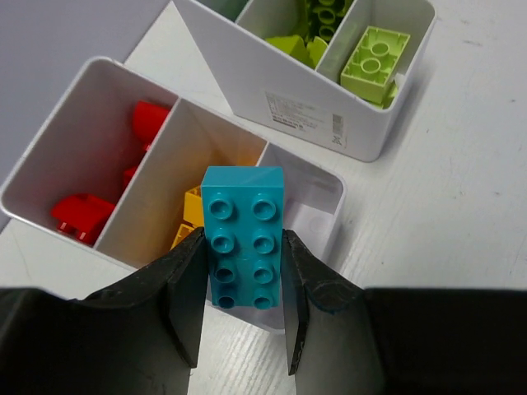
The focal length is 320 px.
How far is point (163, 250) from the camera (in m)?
0.21
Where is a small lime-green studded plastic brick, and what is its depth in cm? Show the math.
Pixel: (366, 76)
Endpoints: (353, 52), (394, 70)
Apparent size = sqrt((394 - 353)**2 + (70 - 52)**2) = 45 px
Physical size ~ 3.2 cm
Distance from the camera = focal length * physical size / apparent size = 320 * 3.2 / 45 = 22.8 cm
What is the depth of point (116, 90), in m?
0.19
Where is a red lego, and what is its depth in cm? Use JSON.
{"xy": [83, 214], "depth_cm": 17.0}
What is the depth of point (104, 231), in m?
0.16
